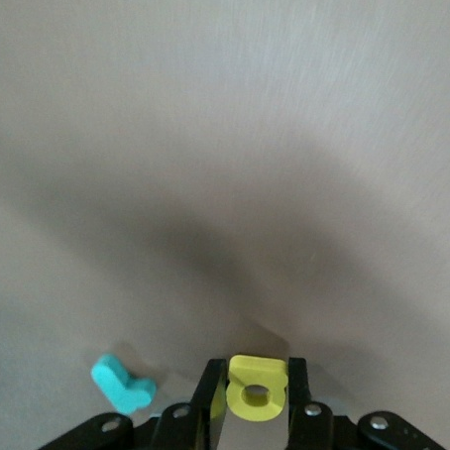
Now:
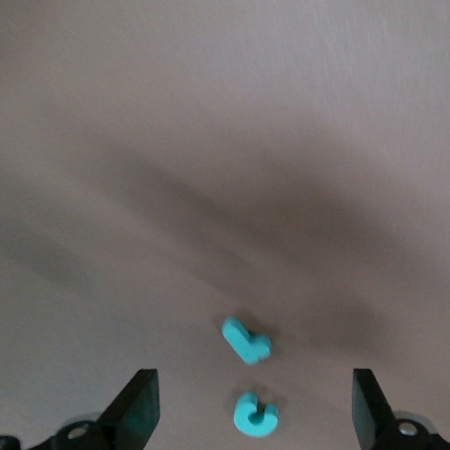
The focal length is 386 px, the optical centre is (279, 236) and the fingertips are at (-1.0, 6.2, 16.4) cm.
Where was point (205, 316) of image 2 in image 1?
[75, 351]
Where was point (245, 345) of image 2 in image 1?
[119, 389]
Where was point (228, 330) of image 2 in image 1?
[99, 370]
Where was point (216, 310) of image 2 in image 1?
[91, 345]
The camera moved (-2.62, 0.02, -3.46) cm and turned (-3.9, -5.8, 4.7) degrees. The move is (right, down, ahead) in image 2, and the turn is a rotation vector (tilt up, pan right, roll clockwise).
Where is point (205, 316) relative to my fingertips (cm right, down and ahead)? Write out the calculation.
In image 1: (75, 351)
Lens distortion: small
With the camera's turn undone = (75, 351) rotated by (3.9, 5.8, -4.7) degrees = (134, 332)
Shift in x = 134 - 205 = -71 px
Pixels from centre = 134 - 279 = -145 px
Depth = (focal length * move right - pixels from centre * move ahead) / shift = (386 * (-2.62) - (-145) * (-3.46)) / (-71) = (-1011.32 - 501.7) / (-71) = -1513.02 / (-71) = 21.3 cm
Right of the camera = (x - centre x) * depth / focal length = (205 - 279) * 21.3 / 386 = -4.1 cm
Down from the camera = (y - centre y) * depth / focal length = (316 - 236) * 21.3 / 386 = 4.4 cm
Offset = (right, down, depth) - fingertips = (-4.1, 4.4, 21.3) - (-1.0, 6.2, 16.4) = (-3.1, -1.8, 4.9) cm
If I closed now, would that point be between the fingertips? no
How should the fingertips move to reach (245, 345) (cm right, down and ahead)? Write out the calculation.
In image 1: (119, 389)
Lens distortion: small
With the camera's turn undone = (119, 389) rotated by (3.9, 5.8, -4.7) degrees = (177, 365)
Shift in x = 177 - 245 = -68 px
Pixels from centre = 177 - 279 = -102 px
Depth = (focal length * move right - pixels from centre * move ahead) / shift = (386 * (-2.62) - (-102) * (-3.46)) / (-68) = (-1011.32 - 352.92) / (-68) = -1364.24 / (-68) = 20.1 cm
Right of the camera = (x - centre x) * depth / focal length = (245 - 279) * 20.1 / 386 = -1.8 cm
Down from the camera = (y - centre y) * depth / focal length = (345 - 236) * 20.1 / 386 = 5.7 cm
Offset = (right, down, depth) - fingertips = (-1.8, 5.7, 20.1) - (-1.0, 6.2, 16.4) = (-0.8, -0.5, 3.7) cm
If I closed now, would that point be between the fingertips? no
